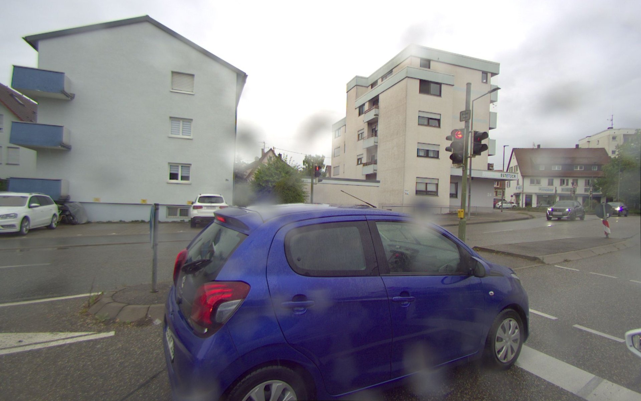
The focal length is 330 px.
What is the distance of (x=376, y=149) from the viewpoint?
111ft

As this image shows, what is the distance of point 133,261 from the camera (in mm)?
18911

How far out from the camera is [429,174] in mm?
30226

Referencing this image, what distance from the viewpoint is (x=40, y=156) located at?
17.4m

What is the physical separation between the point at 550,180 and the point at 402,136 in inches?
2142

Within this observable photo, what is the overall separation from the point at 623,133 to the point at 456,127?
85012mm

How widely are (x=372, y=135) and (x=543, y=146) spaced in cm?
5723

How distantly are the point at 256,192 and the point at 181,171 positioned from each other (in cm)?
549

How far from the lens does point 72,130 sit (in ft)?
58.7

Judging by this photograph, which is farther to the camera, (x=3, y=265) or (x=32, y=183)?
(x=32, y=183)

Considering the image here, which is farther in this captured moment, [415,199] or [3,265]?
[415,199]

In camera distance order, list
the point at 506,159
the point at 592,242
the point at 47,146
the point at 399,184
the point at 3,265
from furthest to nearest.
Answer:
the point at 506,159 → the point at 399,184 → the point at 47,146 → the point at 592,242 → the point at 3,265

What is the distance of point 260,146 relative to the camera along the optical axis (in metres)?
68.4

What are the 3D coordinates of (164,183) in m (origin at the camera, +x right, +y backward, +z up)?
(-9.42, -19.49, 1.08)

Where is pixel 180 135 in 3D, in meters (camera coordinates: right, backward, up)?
(-8.54, -19.70, 3.89)

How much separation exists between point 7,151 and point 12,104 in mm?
4572

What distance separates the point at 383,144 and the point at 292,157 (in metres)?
15.7

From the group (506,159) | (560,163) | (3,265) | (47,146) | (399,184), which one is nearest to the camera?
(3,265)

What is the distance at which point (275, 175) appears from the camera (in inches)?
710

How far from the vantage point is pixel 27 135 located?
16279mm

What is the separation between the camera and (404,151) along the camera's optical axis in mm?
29297

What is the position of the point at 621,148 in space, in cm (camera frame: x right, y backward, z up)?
(5202, -5724, 905)

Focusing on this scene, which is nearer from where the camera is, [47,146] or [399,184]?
[47,146]
